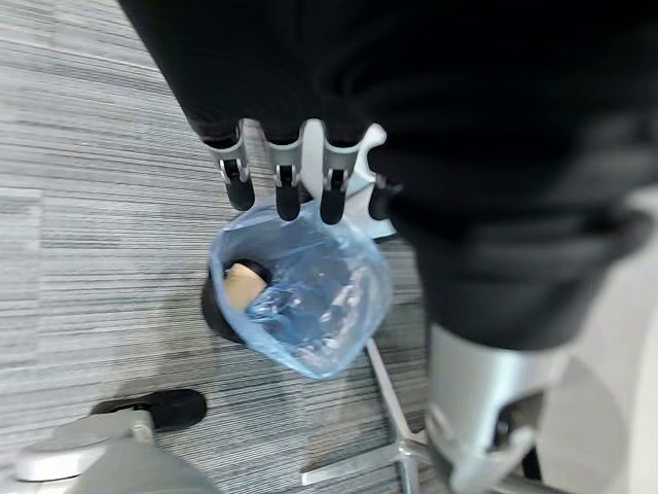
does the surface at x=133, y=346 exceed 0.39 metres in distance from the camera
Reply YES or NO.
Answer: YES
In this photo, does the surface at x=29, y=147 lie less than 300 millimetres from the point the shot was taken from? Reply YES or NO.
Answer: NO
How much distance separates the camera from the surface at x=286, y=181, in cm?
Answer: ~17 centimetres
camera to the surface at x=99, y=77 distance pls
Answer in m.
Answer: ~0.59 metres
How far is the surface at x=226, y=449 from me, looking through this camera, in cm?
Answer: ~57 centimetres
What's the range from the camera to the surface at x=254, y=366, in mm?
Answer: ~613 millimetres
